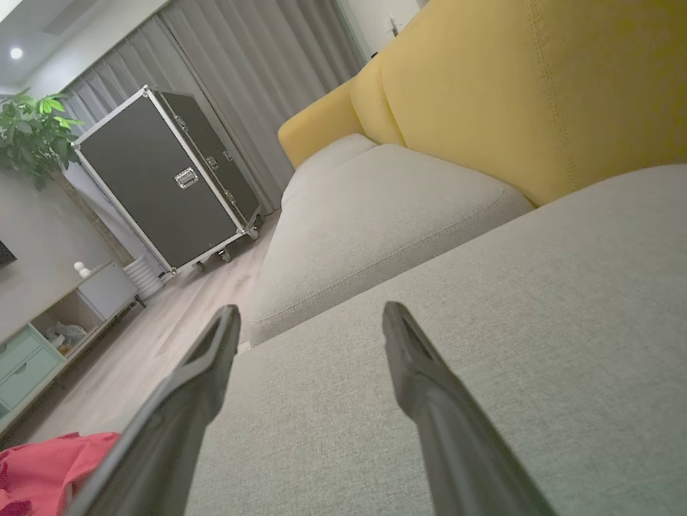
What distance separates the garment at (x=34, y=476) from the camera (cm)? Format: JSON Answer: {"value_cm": 31.2}
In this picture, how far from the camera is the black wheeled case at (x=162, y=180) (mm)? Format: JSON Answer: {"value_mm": 2425}
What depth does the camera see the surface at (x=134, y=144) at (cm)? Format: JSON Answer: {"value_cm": 233.0}
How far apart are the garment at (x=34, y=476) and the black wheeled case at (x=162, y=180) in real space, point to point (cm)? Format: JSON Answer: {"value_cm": 244.5}
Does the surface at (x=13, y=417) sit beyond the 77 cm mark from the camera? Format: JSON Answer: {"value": true}
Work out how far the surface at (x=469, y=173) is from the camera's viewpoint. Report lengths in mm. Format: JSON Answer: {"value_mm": 730}
